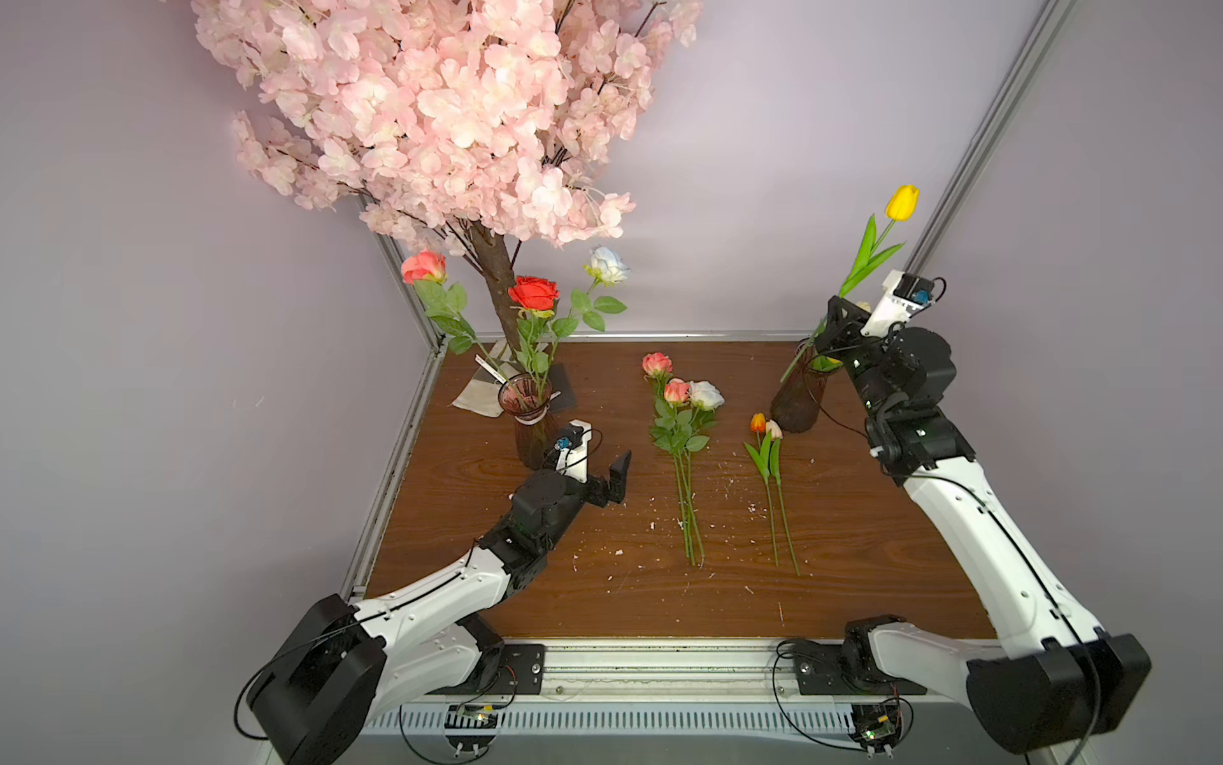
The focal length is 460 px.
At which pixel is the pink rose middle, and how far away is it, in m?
(676, 392), 1.055 m
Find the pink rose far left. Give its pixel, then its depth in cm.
(661, 434), 102.5 cm
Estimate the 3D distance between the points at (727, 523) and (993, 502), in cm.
50.1
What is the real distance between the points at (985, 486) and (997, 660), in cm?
18.0
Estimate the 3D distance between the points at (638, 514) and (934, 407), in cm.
56.2
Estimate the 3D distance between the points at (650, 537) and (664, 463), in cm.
16.4
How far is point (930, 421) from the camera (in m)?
0.532
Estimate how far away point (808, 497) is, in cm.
93.6
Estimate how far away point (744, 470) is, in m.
0.985
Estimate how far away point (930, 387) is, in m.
0.501
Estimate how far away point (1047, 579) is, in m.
0.414
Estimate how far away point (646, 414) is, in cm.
108.2
